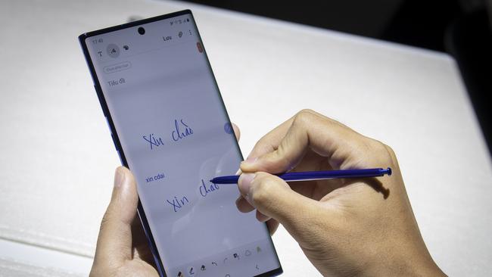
> Estimate how far from the lens the s pen is. Give it in inches.
17.0 in.
> How long would the s pen be if I held it up to a ruler? Give it in inches.
4.1 in.
